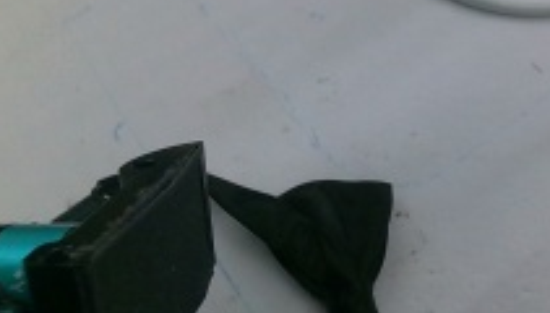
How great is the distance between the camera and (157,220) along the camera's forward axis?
0.085 m

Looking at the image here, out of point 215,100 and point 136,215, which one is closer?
point 136,215

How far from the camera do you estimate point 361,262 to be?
183 mm

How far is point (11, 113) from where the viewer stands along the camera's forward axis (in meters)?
0.248

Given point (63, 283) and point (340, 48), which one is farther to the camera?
point (340, 48)

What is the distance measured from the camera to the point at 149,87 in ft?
0.796

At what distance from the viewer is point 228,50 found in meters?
0.245

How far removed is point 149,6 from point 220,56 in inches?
1.79

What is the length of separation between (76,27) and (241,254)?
0.134 metres

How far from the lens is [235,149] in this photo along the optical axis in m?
0.221

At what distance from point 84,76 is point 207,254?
0.171m

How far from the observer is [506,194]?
0.629 feet

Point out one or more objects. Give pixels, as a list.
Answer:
- bow tie (347,290)

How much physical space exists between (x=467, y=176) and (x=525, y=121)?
0.033 meters

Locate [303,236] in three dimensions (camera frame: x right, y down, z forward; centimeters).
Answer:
(1.0, 2.6, 18.6)

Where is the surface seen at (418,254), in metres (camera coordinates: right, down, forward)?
(0.049, 0.033, 0.188)

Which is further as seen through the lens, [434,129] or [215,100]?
[215,100]

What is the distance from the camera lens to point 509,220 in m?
0.187
